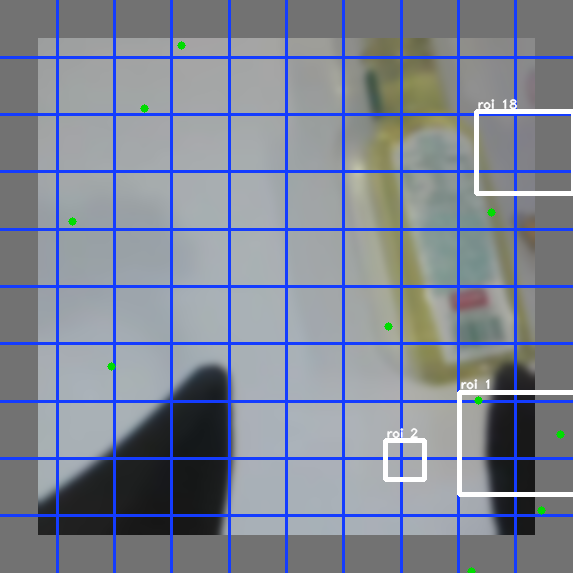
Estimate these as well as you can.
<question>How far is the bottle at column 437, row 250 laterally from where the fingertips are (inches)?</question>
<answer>Measured left/right from the fingertips, the bottle at column 437, row 250 sits 1.6 inches to the right.</answer>
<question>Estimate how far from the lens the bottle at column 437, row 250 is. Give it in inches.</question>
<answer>The distance from the camera to the bottle at column 437, row 250 is 13.1 inches.</answer>
